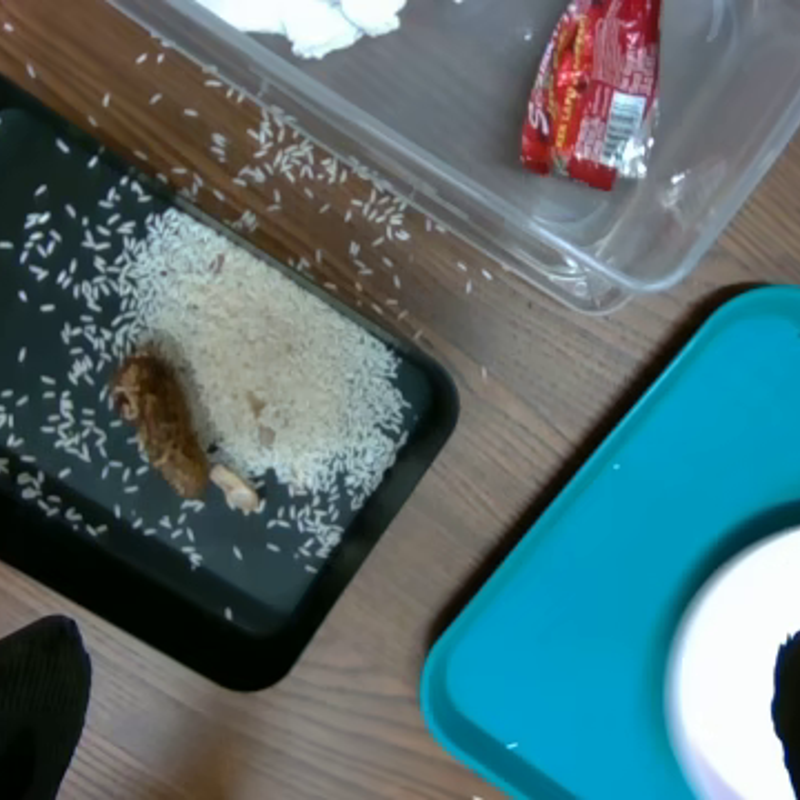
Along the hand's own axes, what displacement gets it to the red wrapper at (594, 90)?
right 7.0 cm; up 5.6 cm; forward 27.9 cm
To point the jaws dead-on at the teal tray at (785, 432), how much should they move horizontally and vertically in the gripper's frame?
right 18.3 cm; down 10.9 cm
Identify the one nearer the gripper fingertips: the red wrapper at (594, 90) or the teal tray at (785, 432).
the red wrapper
